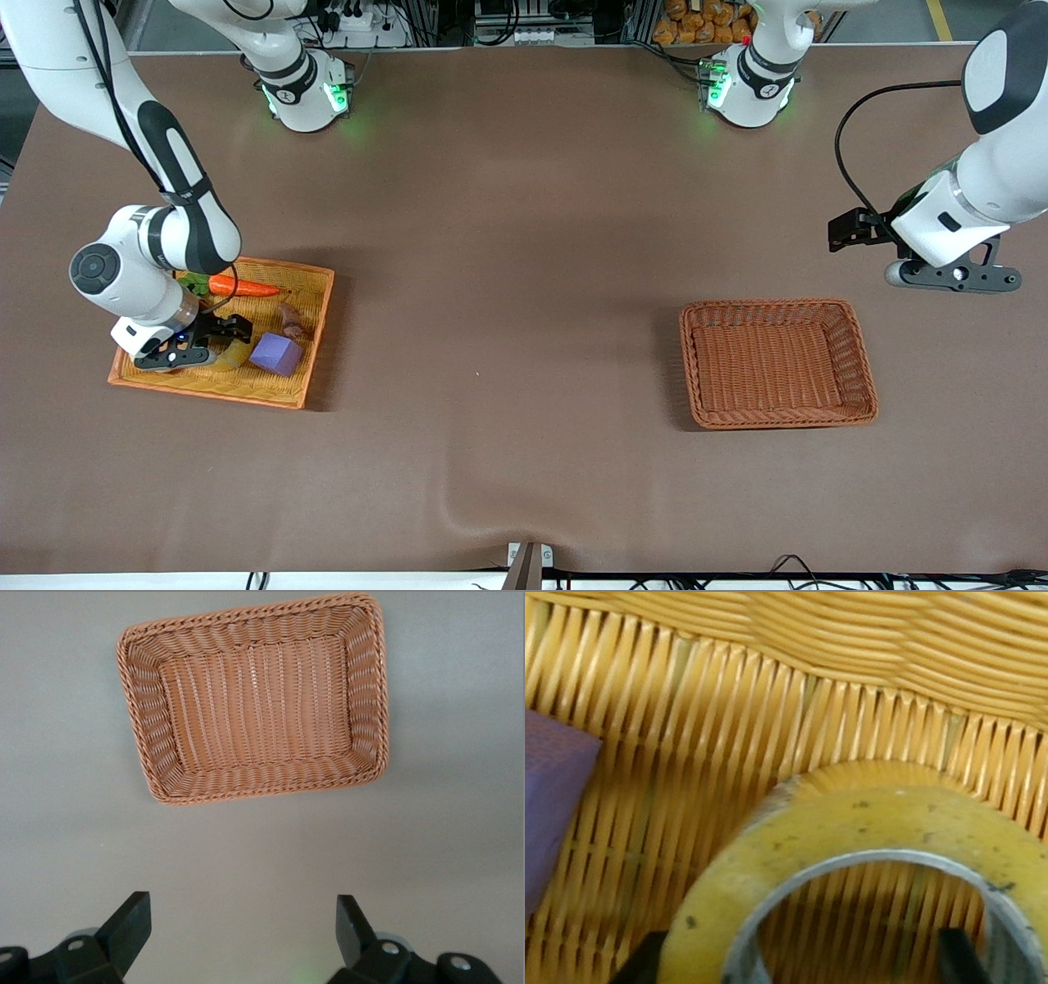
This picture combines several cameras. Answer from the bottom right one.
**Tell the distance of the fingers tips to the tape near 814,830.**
roughly 2.5 in

